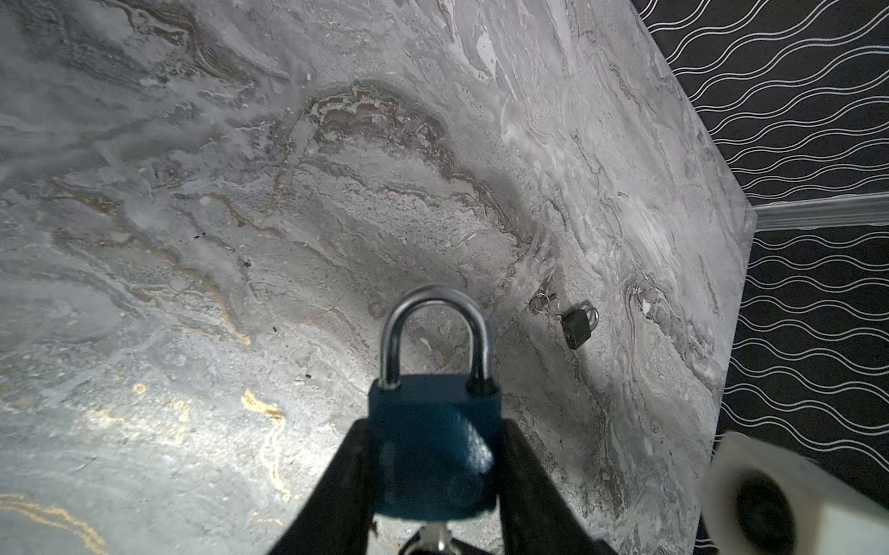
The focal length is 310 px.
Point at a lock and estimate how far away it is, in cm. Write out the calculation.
Location: (433, 415)
Endpoints: (368, 403), (501, 403)
Size in the image = 501 - 368 = 133 px
Real size ≈ 3.6 cm
Depth = focal length · real size / size in the image = 310 · 3.6 / 133 = 8.4 cm
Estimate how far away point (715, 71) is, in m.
0.46
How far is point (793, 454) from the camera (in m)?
0.09
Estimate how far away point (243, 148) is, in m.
0.19
